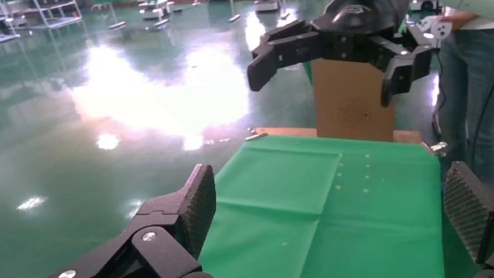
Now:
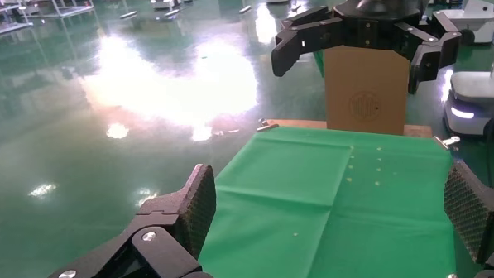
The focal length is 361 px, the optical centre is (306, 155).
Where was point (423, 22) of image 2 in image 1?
[398, 35]
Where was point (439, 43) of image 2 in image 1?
[411, 56]
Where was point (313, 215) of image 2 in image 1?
[302, 224]
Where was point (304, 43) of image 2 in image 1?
[281, 57]
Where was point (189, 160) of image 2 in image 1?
[180, 169]
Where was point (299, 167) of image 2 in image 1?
[289, 176]
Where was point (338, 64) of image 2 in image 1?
[325, 73]
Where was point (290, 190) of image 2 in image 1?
[280, 199]
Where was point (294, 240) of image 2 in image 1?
[283, 249]
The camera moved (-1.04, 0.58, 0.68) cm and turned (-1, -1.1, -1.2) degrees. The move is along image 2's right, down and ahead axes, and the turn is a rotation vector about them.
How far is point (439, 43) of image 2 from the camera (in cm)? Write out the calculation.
In image 1: (411, 56)
Lens distortion: small
Corrected for the turn = (411, 56) rotated by (1, 1.1, 1.2) degrees = (421, 51)
Disparity in x = 421 - 439 = -18 px
Pixels from centre = 421 - 306 = 115 px
Depth = (focal length * move right - pixels from centre * move ahead) / disparity = (361 * (-1.04) - 115 * 0.68) / (-18) = (-375.44 - 78.2) / (-18) = -453.64 / (-18) = 25.2 cm
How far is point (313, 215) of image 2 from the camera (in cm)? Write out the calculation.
In image 1: (302, 224)
Lens distortion: small
Corrected for the turn = (302, 224) rotated by (1, 1.1, 1.2) degrees = (308, 217)
Disparity in x = 308 - 313 = -5 px, too small to triangulate
Depth by eye: about 78.1 cm
